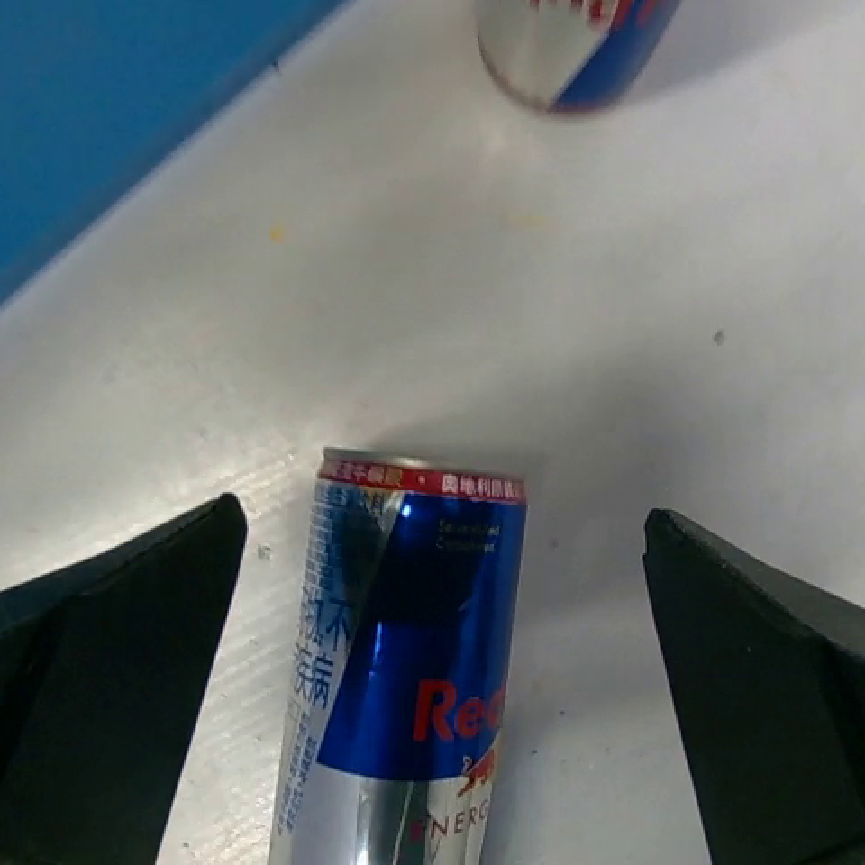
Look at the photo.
Question: The gripped can at (413, 545), left or right of the fingertips, and how much in cm? Use a full sentence.
Answer: To be in line with the gripped can at (413, 545), the fingertips should slide 0.6 centimeters to the left.

Question: Estimate depth: the gripped can at (413, 545). In cm, please. Use a full sentence.
Answer: The gripped can at (413, 545) has a depth from the camera of 15.4 centimeters.

